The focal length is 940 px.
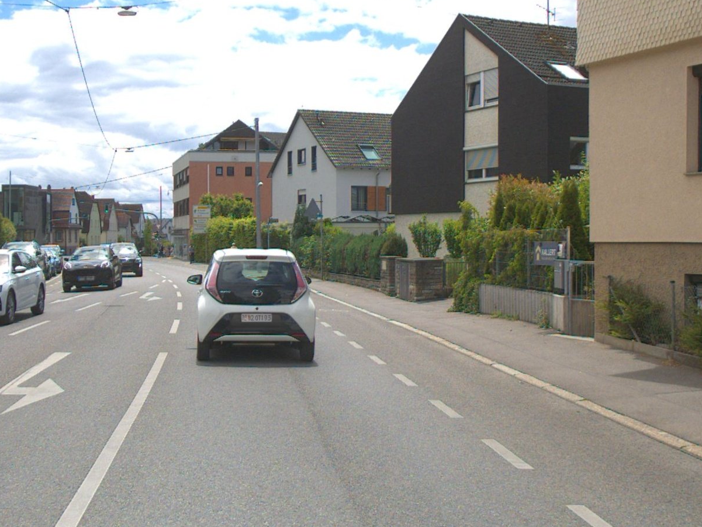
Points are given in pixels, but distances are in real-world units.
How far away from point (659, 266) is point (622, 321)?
1.01m

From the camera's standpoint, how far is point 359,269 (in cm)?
3503

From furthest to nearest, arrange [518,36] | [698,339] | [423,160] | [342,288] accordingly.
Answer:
1. [423,160]
2. [518,36]
3. [342,288]
4. [698,339]

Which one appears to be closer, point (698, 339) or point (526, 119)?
point (698, 339)

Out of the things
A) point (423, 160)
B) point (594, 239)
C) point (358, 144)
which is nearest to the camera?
point (594, 239)

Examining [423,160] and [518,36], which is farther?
[423,160]

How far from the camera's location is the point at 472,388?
10616 mm

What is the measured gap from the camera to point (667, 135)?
13281mm

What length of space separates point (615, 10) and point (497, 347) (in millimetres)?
5001

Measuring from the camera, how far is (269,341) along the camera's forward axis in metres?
12.0

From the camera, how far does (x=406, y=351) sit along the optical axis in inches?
560

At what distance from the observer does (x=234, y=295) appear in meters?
12.0

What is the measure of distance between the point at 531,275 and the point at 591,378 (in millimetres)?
7182

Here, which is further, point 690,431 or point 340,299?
point 340,299

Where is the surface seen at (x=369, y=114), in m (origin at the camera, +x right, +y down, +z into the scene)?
(1.38, -10.82, 72.02)

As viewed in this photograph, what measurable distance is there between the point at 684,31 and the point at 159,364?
317 inches

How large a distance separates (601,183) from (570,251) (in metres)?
2.13

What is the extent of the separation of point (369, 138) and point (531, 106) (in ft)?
111

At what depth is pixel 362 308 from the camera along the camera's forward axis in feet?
79.0

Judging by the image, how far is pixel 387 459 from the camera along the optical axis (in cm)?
701

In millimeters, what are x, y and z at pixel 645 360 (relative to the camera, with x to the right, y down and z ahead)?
(3736, 1166, 12368)

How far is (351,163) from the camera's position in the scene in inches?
2545

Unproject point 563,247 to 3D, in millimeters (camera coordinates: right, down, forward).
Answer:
(3588, -264, 16315)
